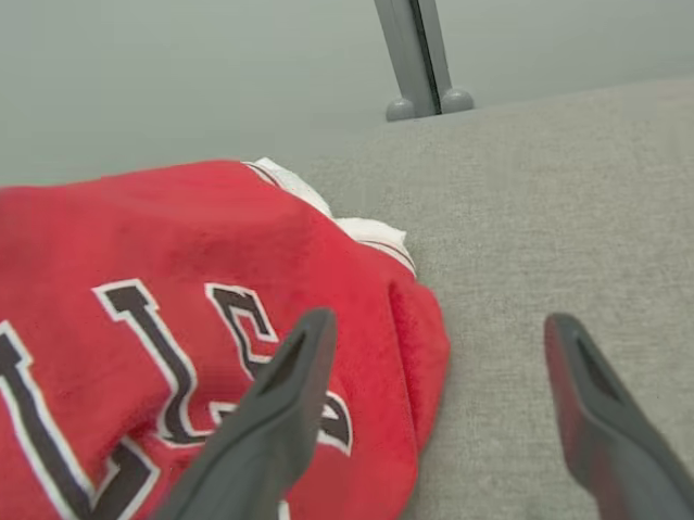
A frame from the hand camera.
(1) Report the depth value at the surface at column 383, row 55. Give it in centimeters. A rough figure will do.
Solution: About 63 centimeters from the camera.
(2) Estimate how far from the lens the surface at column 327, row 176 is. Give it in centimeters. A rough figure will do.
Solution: Looks like 34 centimeters.
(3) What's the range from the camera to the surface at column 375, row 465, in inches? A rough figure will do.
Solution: The surface at column 375, row 465 sits about 6 inches away.
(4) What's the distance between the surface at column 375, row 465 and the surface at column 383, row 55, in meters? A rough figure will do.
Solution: 0.56 meters or so.
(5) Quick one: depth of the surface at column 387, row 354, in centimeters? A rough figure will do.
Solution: Approximately 18 centimeters.
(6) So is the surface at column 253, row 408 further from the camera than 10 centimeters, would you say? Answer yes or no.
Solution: No.
